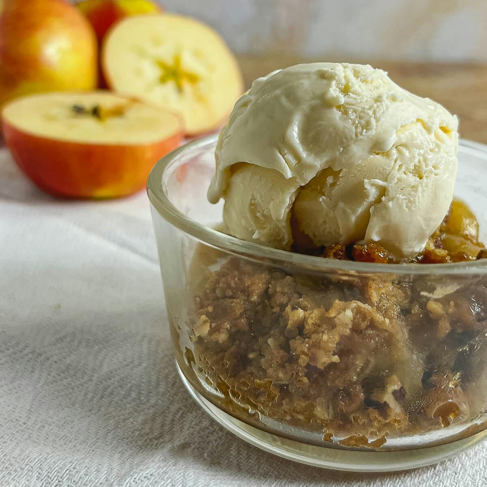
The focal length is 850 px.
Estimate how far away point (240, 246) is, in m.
0.19
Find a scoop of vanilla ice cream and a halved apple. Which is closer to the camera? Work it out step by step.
Scoop of vanilla ice cream: at (335, 160), depth ≈ 20.6 cm
Halved apple: at (173, 67), depth ≈ 40.0 cm
Compare the depths: 20.6 < 40.0
Answer: scoop of vanilla ice cream
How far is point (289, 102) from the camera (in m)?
0.21
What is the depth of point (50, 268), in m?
0.27
